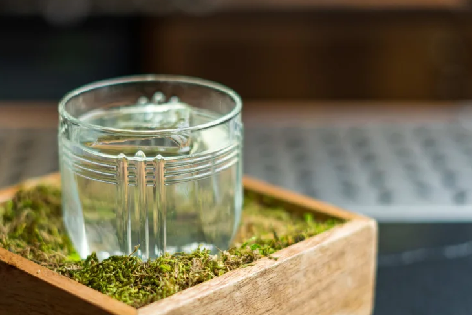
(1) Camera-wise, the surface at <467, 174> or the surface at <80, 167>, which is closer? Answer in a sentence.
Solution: That would be the surface at <80, 167>.
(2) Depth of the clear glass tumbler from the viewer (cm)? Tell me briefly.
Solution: Roughly 59.2 centimeters from the viewpoint.
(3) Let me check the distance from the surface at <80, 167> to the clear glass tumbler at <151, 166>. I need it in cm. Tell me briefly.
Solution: Best guess: 3.6 centimeters.
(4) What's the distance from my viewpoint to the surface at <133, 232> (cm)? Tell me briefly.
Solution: Approximately 60.2 centimeters.
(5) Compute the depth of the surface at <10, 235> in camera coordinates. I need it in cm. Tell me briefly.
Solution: About 63.3 centimeters.
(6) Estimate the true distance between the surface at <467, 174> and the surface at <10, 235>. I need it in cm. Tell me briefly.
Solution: approx 33.0 centimeters
